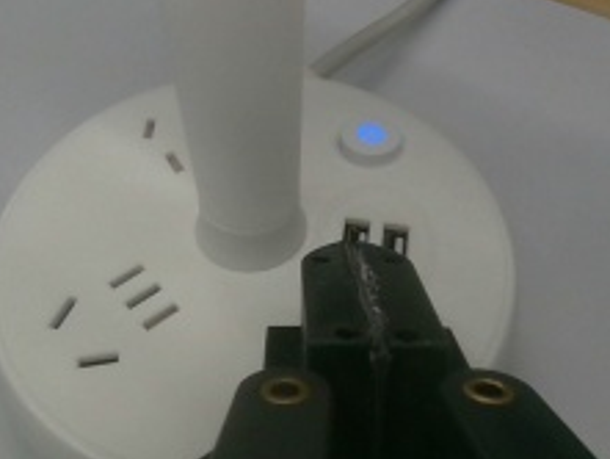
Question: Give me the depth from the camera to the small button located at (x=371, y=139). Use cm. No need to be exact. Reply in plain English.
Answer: From where the picture was taken, the small button located at (x=371, y=139) is about 15 cm away.

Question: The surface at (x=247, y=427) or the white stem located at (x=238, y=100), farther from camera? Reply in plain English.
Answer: Comparing how far the surface at (x=247, y=427) and the white stem located at (x=238, y=100) are from the camera, the farther is the white stem located at (x=238, y=100).

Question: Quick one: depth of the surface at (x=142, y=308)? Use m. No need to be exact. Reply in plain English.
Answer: The surface at (x=142, y=308) is at a depth of 0.12 m.

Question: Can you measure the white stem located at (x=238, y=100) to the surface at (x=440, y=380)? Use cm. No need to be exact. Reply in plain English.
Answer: Straight-line distance, the white stem located at (x=238, y=100) to the surface at (x=440, y=380): 5 cm.

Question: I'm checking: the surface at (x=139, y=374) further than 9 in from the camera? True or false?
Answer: False.

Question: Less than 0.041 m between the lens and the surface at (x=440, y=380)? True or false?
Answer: False.

